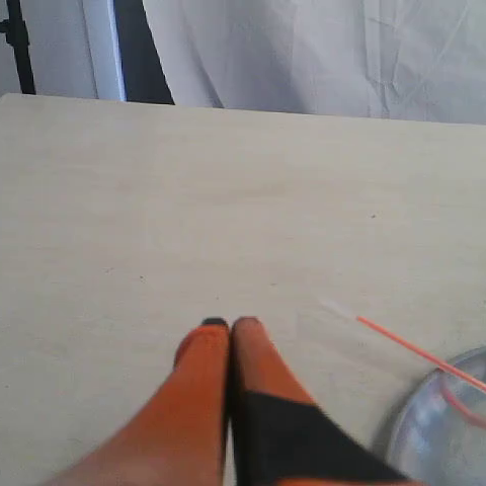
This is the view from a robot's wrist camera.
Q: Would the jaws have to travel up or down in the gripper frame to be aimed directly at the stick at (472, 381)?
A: down
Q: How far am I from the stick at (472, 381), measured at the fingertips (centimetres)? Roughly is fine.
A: 25
